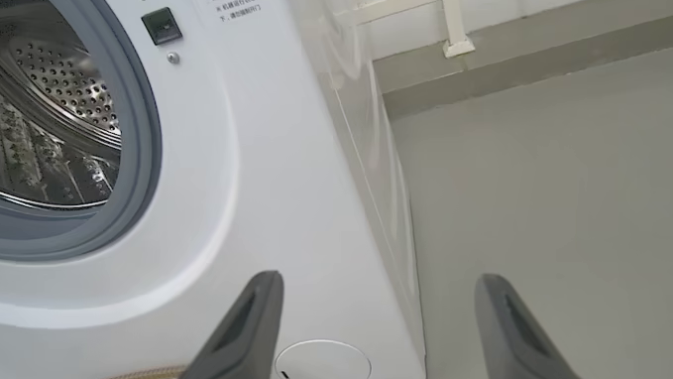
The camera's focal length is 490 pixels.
distance between pixel (x=583, y=35) and pixel (x=85, y=86) (cm):
93.1
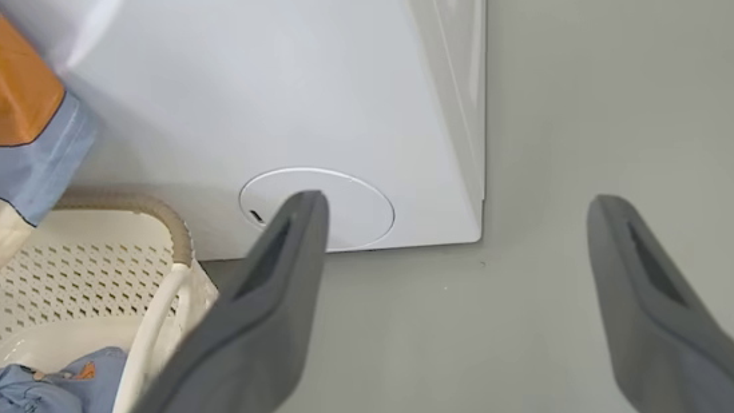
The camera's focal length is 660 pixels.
distance between pixel (x=134, y=189) and pixel (x=337, y=118) (cm):
16.5
